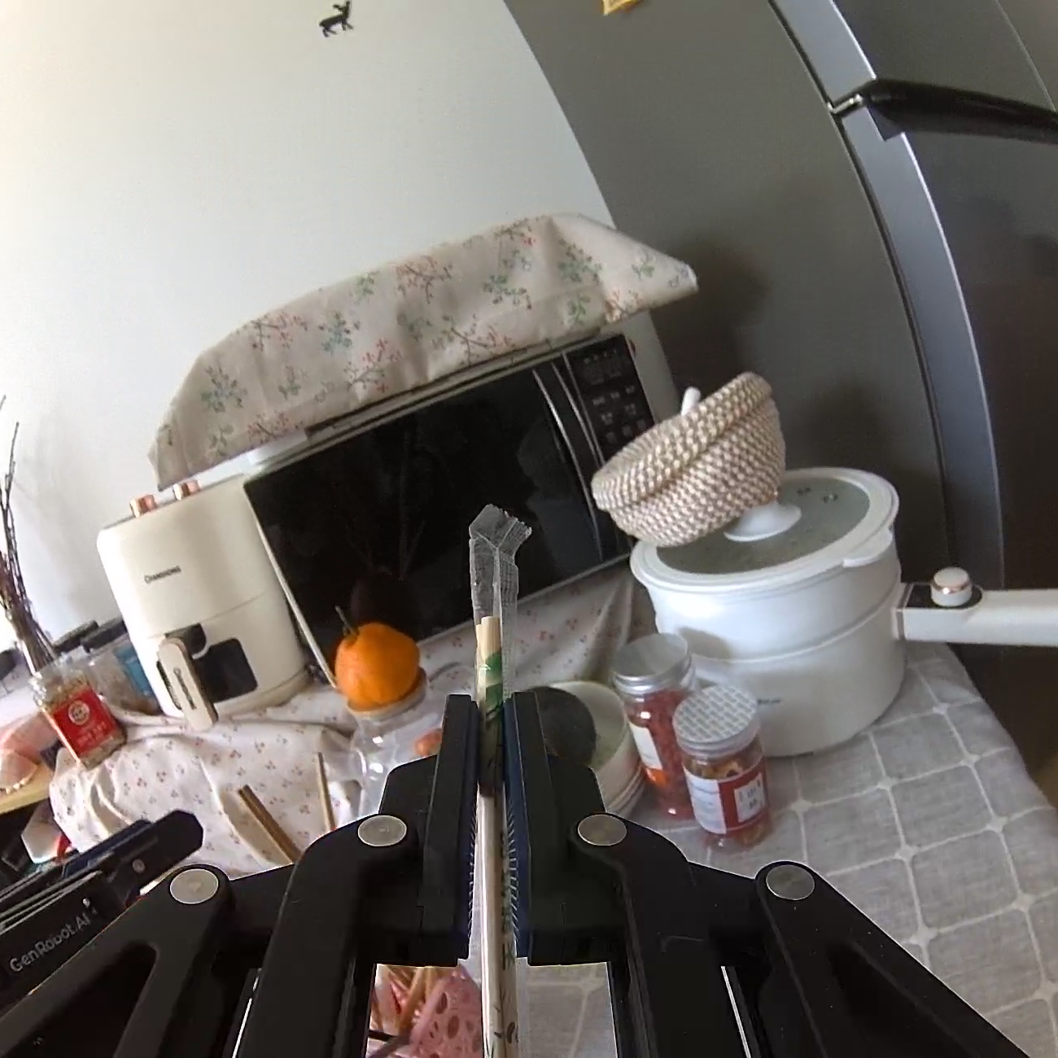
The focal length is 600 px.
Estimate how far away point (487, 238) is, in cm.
56.9
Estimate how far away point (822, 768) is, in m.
0.408
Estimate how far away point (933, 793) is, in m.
0.322
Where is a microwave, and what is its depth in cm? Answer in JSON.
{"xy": [367, 512], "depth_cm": 62.7}
